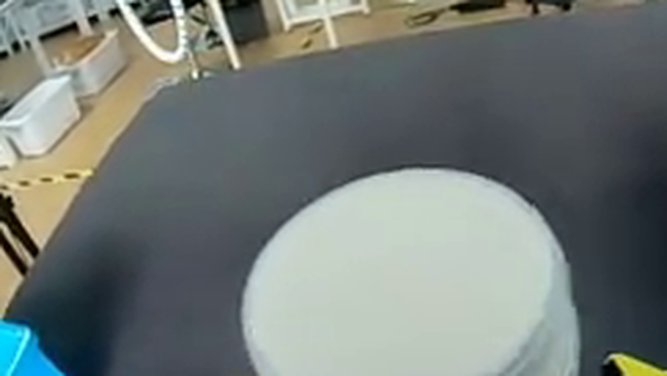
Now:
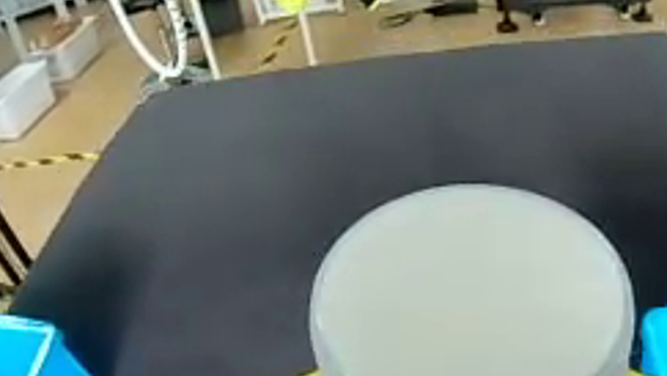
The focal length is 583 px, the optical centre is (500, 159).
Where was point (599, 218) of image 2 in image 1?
[642, 193]
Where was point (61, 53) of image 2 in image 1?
[85, 68]
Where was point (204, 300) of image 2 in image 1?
[204, 300]
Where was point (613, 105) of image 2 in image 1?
[657, 71]
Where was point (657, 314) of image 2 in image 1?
out of view
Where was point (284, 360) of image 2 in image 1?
hidden
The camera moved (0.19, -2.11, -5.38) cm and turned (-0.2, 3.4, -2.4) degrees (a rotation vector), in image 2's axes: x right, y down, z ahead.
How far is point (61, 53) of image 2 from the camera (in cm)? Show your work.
Same point in image 1: (85, 68)
Lens distortion: too large to triangulate
Depth ≈ 239.2 cm
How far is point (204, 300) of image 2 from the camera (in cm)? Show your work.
Same point in image 1: (204, 300)
Lens distortion: too large to triangulate
Depth ≈ 37.2 cm
